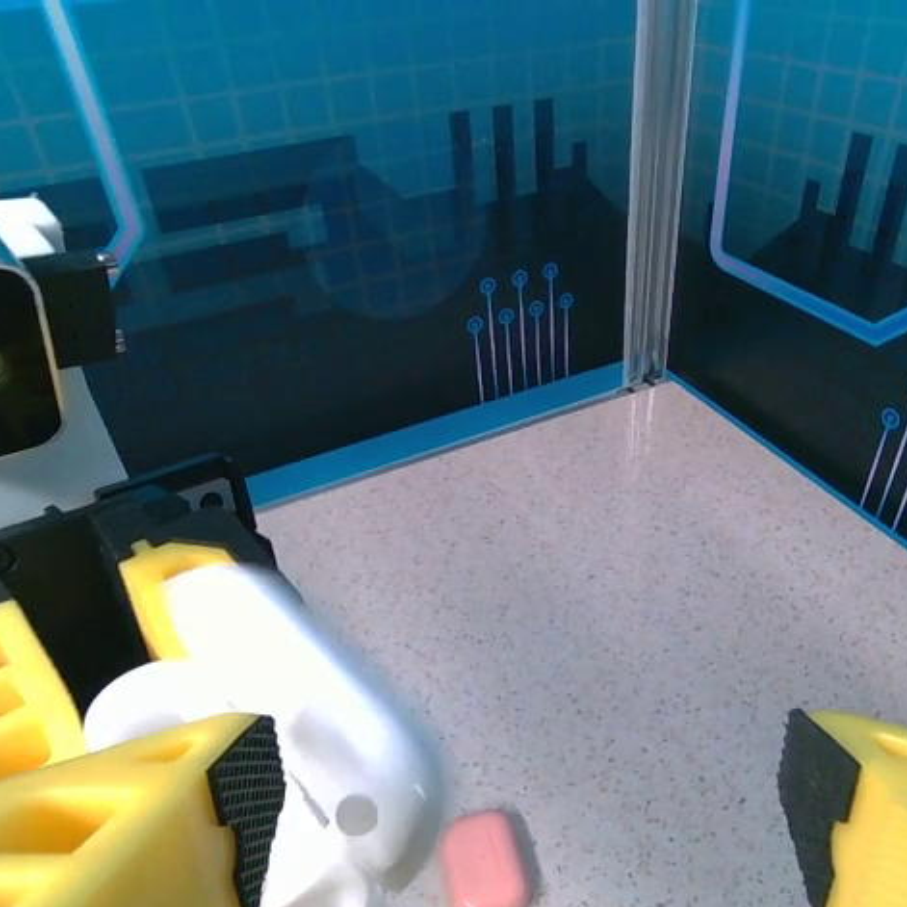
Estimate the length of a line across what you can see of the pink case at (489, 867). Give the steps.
Physical span ≈ 4.6 cm
Endpoints: (444, 875), (526, 861)
Apparent span = √((526 - 444)² + (875 - 861)²) = 83 px
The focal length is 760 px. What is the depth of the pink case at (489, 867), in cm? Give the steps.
Depth = focal length × physical span / apparent span = 760 × 4.6 / 83 = 42.1 cm
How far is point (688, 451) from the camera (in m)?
0.76
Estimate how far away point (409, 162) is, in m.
0.68
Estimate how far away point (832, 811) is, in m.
0.08
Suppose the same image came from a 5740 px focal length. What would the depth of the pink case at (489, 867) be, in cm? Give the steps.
Depth = focal length × physical span / apparent span = 5740 × 4.6 / 83 = 318.1 cm
